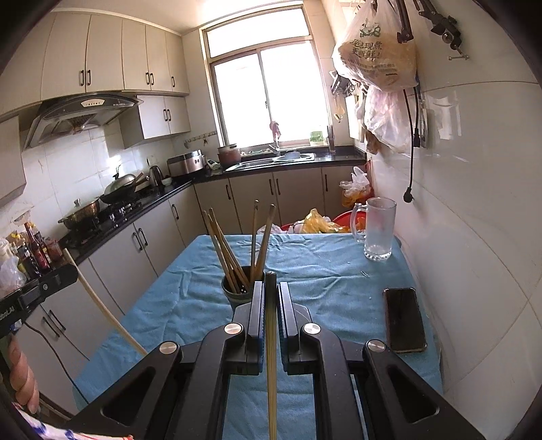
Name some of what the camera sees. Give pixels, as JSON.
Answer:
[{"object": "dark holder cup", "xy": [234, 290]}]

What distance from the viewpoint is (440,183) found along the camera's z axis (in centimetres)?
39.9

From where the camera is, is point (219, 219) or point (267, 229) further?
point (219, 219)

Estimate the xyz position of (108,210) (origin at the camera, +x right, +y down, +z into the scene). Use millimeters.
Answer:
(-1200, -178, 1231)

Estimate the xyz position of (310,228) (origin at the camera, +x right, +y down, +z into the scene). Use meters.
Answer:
(0.197, -0.023, 0.937)

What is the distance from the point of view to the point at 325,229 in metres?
0.958

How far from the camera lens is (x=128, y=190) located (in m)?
1.231

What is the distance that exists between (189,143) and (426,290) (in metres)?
2.438

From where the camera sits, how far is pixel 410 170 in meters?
0.553

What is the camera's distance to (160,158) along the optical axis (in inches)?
77.14

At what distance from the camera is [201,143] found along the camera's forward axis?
207.5 cm

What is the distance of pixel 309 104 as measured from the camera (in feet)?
5.702

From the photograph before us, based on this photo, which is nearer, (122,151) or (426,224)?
(426,224)

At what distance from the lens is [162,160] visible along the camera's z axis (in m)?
1.996

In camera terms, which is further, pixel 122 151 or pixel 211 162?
pixel 211 162

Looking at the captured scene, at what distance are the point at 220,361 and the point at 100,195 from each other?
183.7 centimetres

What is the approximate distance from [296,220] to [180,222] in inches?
37.13

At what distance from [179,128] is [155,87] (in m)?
0.568
